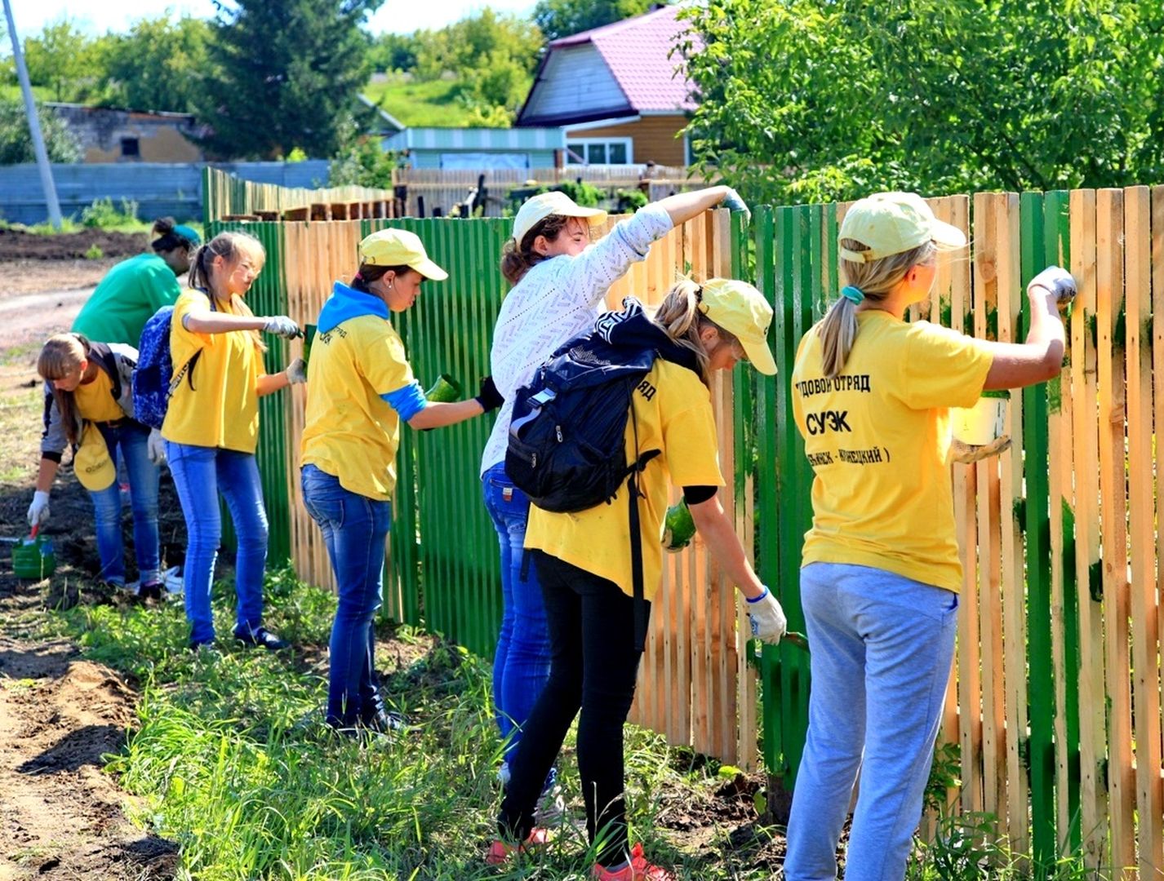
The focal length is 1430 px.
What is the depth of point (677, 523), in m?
4.031
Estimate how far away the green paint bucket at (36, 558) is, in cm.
775.0
